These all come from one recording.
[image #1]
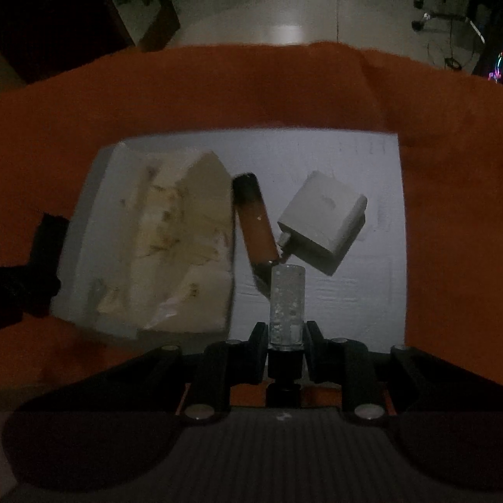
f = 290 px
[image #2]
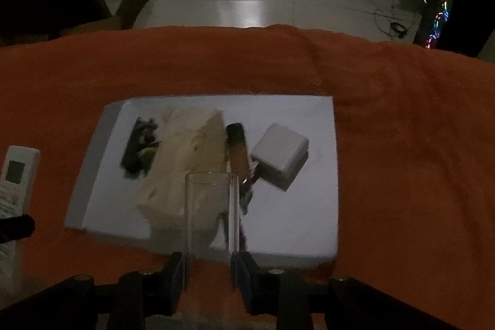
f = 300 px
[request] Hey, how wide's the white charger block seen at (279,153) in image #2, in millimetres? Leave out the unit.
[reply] 67
